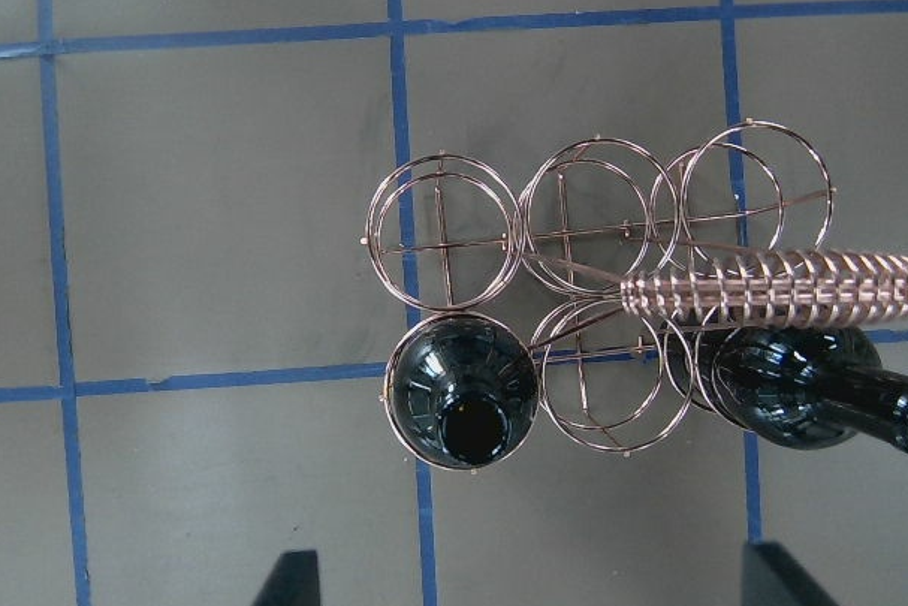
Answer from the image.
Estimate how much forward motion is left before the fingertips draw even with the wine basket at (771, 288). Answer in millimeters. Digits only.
16
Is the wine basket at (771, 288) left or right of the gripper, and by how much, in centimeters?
right: 6.1
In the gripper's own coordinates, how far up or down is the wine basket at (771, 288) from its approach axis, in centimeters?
up: 6.2
